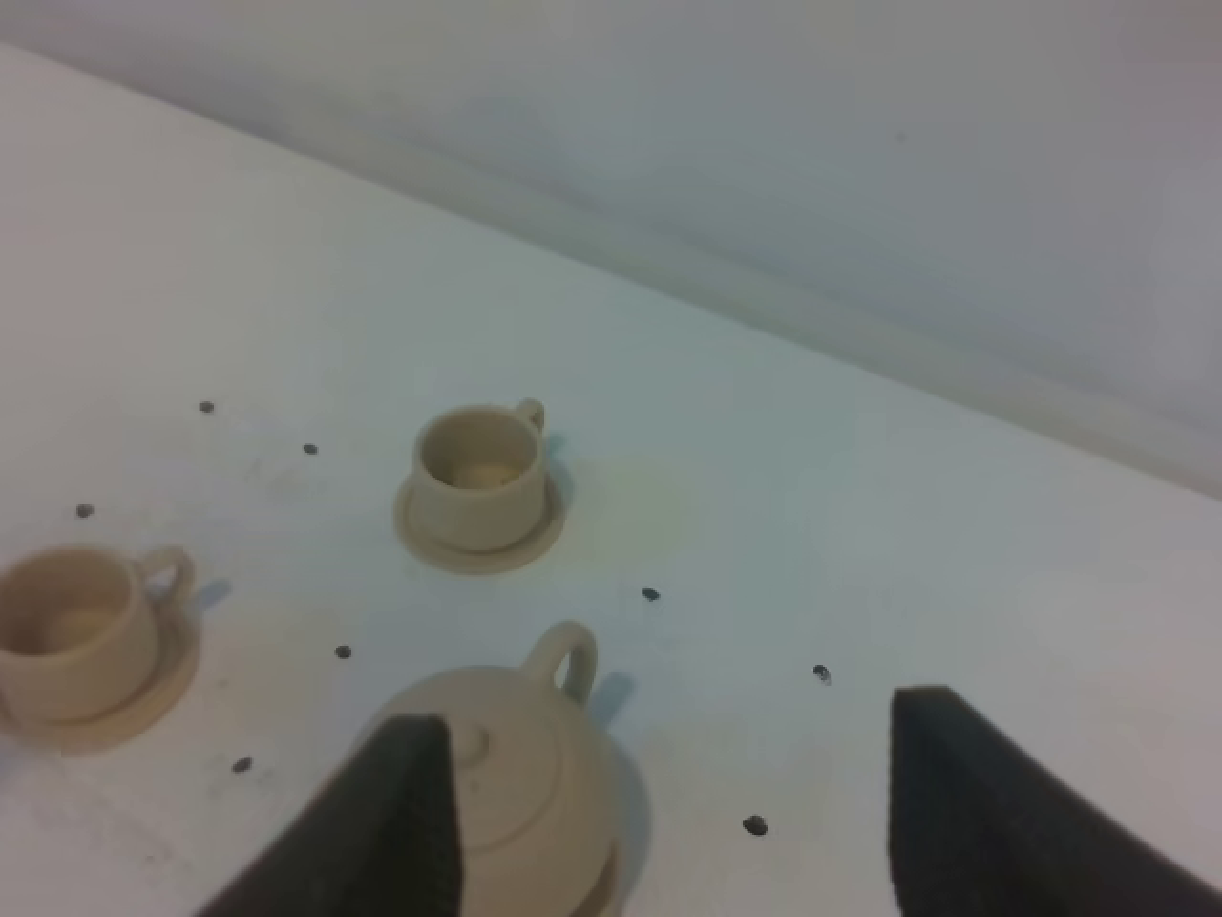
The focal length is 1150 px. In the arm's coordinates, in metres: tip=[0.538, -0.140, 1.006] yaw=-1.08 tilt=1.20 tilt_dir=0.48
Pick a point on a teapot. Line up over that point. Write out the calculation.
Teapot: at (537, 803)
Spot straight below the gripper: below the image
Gap right in the image: about -0.019 m
Gap up in the image: about 0.110 m
Image right, in the arm's axes = (cos(yaw), sin(yaw)) = (cos(-1.08), sin(-1.08)) = (0.471, -0.882)
Image up, in the arm's axes = (-sin(yaw), cos(yaw)) = (0.882, 0.471)
Move = gap right * image right + gap up * image up = -0.019 * (0.471, -0.882) + 0.110 * (0.882, 0.471) = (0.088, 0.069) m
Target = tip + move = (0.538, -0.140) + (0.088, 0.069) = (0.626, -0.071) m
Distance to move = sqrt(0.088^2 + 0.069^2) = 0.112 m
Already lined up (within 0.02 m)? 0.112 >= 0.02, so no
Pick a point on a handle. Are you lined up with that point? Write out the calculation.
Handle: at (167, 558)
Spot straight below the gripper: below the image
Gap right in the image: about -0.163 m
Gap up in the image: about 0.225 m
Image right, in the arm's axes = (cos(yaw), sin(yaw)) = (cos(-1.08), sin(-1.08)) = (0.471, -0.882)
Image up, in the arm's axes = (-sin(yaw), cos(yaw)) = (0.882, 0.471)
Move = gap right * image right + gap up * image up = -0.163 * (0.471, -0.882) + 0.225 * (0.882, 0.471) = (0.122, 0.250) m
Target = tip + move = (0.538, -0.140) + (0.122, 0.250) = (0.660, 0.110) m
Distance to move = sqrt(0.122^2 + 0.250^2) = 0.278 m
Lined up (within 0.02 m)? 0.278 >= 0.02, so no
